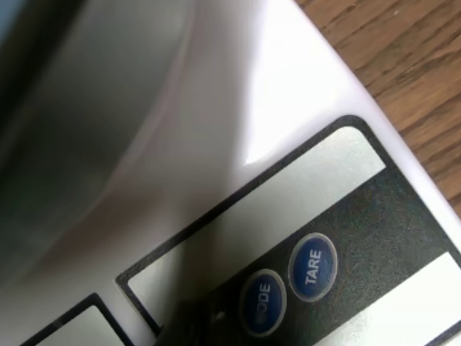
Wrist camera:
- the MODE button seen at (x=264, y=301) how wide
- Around 0.010 metres, I'd say.
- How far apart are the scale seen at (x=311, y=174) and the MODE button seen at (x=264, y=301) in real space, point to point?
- Roughly 0.031 metres in a straight line.
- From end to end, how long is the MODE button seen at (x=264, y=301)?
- My estimate is 0.015 metres.
